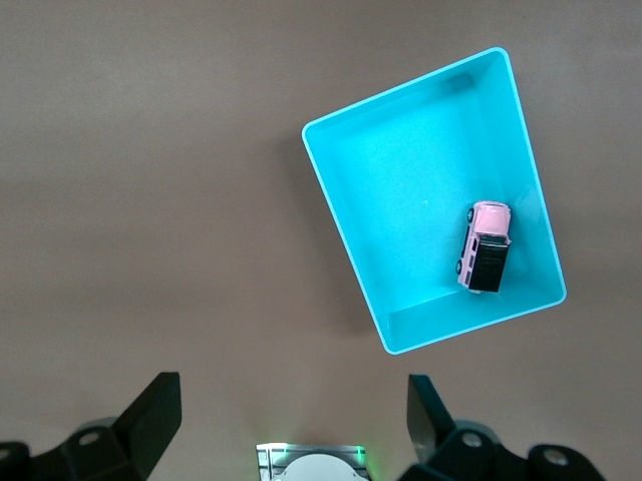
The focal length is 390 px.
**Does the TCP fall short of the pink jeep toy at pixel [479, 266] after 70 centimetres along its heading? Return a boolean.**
false

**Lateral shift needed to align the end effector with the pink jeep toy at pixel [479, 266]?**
right: 22.8 centimetres

